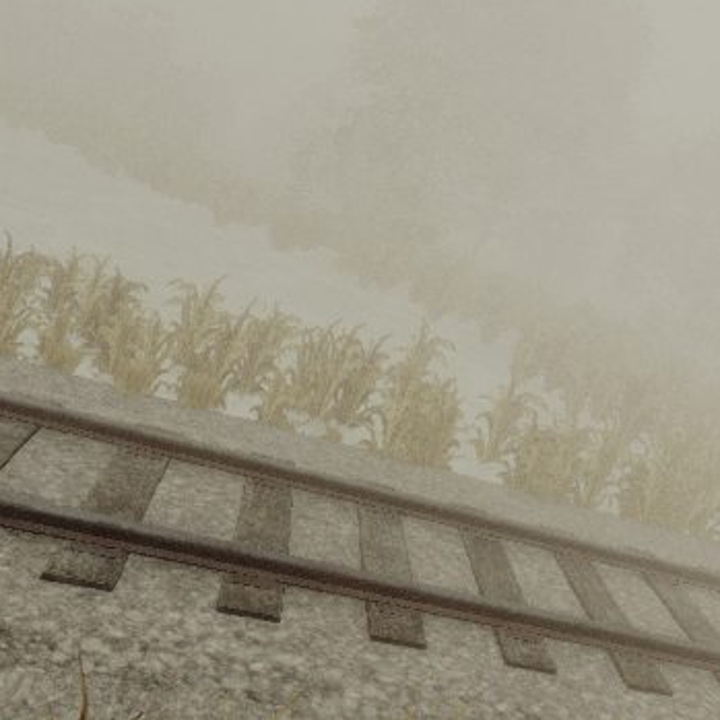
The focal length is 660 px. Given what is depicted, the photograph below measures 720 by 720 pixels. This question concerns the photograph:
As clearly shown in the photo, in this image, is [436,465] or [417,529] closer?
[417,529]

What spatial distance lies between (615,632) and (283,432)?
4.65 meters

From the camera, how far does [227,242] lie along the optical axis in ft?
75.3

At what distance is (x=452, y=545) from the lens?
755 centimetres

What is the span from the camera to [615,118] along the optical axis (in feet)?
87.9

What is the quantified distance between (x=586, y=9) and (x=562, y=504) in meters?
21.4

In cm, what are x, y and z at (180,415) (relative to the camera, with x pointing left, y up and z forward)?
(207, -58, 869)

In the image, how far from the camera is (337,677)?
5.46 metres

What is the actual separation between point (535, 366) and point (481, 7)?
13.4 m

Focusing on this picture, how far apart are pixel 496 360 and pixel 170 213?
42.1 ft

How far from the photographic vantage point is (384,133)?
2328 centimetres

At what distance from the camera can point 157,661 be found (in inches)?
204

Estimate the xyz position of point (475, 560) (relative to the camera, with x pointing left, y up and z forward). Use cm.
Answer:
(-127, -205, 731)

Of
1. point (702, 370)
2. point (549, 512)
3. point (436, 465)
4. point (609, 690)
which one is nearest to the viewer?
point (609, 690)

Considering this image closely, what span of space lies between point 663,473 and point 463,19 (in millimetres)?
17604

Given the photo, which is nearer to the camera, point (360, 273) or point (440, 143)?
point (360, 273)

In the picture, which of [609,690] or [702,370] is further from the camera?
[702,370]

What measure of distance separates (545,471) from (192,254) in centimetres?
1314

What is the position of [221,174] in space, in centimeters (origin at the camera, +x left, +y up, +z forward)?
(555, 775, 2758)

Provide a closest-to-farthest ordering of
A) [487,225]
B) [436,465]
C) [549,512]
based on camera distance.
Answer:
1. [549,512]
2. [436,465]
3. [487,225]

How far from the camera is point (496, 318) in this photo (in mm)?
20263

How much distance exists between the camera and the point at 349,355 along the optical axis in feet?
36.0
